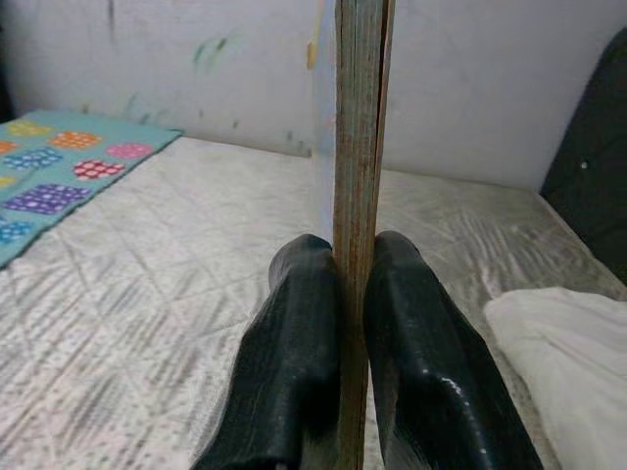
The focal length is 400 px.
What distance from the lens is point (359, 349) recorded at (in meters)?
0.090

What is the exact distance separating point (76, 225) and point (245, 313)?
0.449 m

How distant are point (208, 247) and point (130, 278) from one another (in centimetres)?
16.5

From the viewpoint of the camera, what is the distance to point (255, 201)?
40.33 inches

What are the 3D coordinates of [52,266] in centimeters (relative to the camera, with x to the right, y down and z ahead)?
(-47.1, 6.4, 71.7)

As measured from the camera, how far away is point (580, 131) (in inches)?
44.50

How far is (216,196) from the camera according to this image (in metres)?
1.025

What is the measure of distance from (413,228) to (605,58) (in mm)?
708

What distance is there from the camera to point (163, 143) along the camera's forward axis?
4.172 feet

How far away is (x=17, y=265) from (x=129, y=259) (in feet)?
0.608

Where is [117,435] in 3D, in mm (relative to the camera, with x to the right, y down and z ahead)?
(-232, 242, 470)

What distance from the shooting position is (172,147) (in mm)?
1278

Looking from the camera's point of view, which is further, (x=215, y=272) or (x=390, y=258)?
(x=215, y=272)

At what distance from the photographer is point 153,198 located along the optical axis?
3.201 feet

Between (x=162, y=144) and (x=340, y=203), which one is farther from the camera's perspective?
(x=162, y=144)

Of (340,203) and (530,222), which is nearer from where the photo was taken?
(340,203)

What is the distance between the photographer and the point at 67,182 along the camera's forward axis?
98.2 centimetres

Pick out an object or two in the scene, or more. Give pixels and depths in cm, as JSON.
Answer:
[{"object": "thin flat book", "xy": [361, 128], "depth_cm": 7.9}]
